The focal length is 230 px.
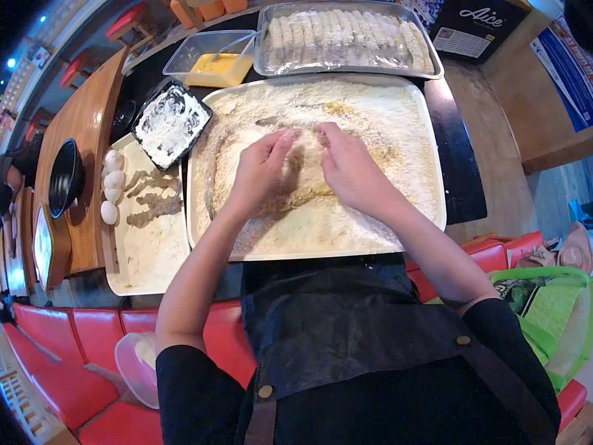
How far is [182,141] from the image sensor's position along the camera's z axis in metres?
0.35

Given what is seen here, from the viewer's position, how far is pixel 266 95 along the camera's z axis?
34.9cm

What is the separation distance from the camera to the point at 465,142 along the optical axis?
0.31 m

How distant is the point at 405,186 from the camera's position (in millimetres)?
312

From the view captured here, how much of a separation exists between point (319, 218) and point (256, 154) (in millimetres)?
131

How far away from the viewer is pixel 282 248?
33.0 centimetres

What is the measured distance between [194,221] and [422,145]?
15.83 inches

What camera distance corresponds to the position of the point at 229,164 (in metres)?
0.36

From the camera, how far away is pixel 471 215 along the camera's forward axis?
1.009 ft

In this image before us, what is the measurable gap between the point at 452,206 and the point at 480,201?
7.2 centimetres

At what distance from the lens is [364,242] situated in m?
0.32

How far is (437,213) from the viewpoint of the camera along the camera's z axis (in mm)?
307

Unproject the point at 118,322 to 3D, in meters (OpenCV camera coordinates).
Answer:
(-0.719, 0.378, 0.625)

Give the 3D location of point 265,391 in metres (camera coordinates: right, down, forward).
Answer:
(-0.034, 0.165, 0.177)

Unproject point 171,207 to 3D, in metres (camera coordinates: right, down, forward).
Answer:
(-0.221, -0.029, 0.360)
